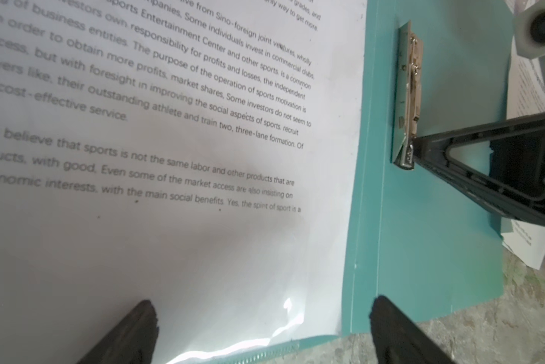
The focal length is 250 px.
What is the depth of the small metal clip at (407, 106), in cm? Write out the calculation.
Physical size ≈ 9.5 cm
Endpoints: (403, 168), (412, 32)
Apparent size = √((412 - 403)² + (168 - 32)²) = 136 px
Distance = focal length · physical size / apparent size = 250 · 9.5 / 136 = 17.5 cm
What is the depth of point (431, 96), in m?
0.211
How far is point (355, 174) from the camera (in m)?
0.162
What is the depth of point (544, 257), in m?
0.403
